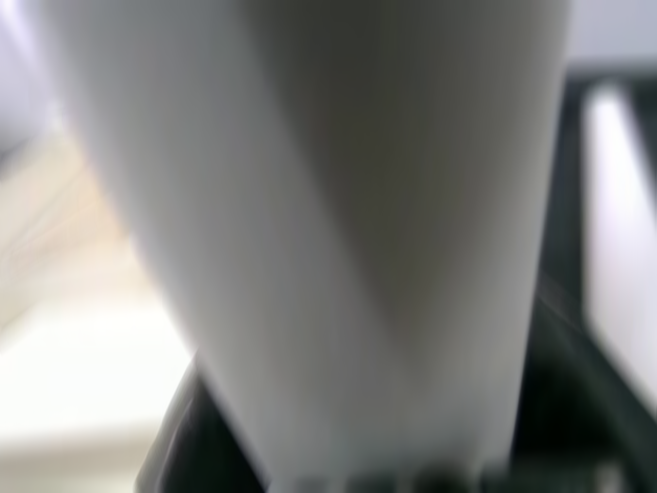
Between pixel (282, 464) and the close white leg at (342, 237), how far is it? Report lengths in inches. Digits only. 1.5
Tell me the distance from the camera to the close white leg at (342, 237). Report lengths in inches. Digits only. 2.0
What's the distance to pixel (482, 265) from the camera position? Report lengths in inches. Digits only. 2.2
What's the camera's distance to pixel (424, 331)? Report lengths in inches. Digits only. 2.2
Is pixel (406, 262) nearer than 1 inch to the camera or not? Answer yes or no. No
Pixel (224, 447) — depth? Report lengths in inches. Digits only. 2.5
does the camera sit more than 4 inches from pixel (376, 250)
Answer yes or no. No
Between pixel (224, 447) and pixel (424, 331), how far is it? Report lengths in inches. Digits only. 1.3
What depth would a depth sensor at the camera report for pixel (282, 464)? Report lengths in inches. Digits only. 2.5
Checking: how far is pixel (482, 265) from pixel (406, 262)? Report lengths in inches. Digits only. 0.4
